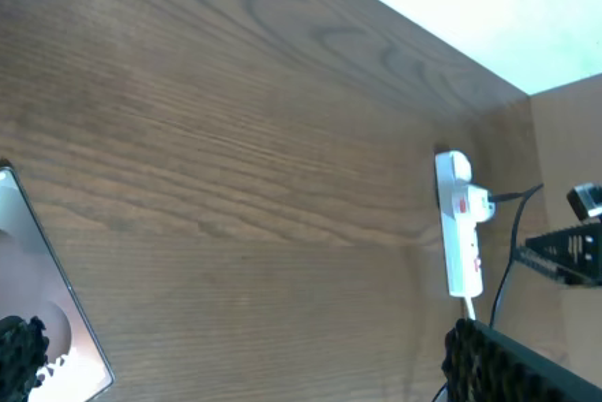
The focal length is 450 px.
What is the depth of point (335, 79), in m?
0.536
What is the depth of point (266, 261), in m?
0.419
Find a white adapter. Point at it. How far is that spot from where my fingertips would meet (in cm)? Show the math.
Where the fingertips would meet: at (240, 343), depth ≈ 9.5 cm
White adapter: at (467, 208), depth ≈ 60.0 cm
Forward = object depth - fingertip depth = 60.0 - 9.5 = 50.5 cm
Right of the fingertips ≈ 30.2 cm
Down from the fingertips ≈ -0.4 cm
Total distance = sqrt(forward^2 + right^2 + down^2) = sqrt(50.5^2 + 30.2^2 + (-0.4)^2) = 58.8 cm
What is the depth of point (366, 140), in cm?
55.6
